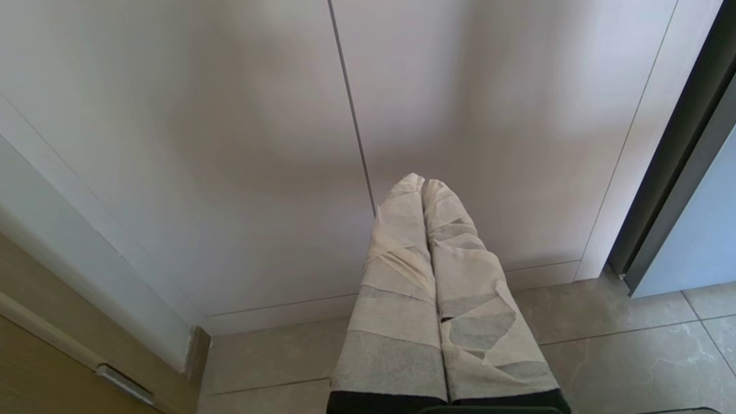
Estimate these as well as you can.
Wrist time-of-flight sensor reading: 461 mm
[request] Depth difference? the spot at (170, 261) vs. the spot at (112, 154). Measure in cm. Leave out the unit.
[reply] 19.0
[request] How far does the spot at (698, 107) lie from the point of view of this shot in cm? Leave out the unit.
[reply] 71.5
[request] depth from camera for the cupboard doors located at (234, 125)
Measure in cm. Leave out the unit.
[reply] 65.3
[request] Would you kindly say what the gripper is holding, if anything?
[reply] The gripper doesn't appear to be holding anything, as its fingers are closed together.
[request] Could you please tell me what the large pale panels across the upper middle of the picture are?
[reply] They appear to be a pair of white cupboard doors.
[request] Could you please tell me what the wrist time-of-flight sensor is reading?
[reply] 461 mm
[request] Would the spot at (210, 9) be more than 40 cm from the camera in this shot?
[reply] Yes.
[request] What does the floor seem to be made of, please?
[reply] Greyish-beige tiles, perhaps ceramic or stone.
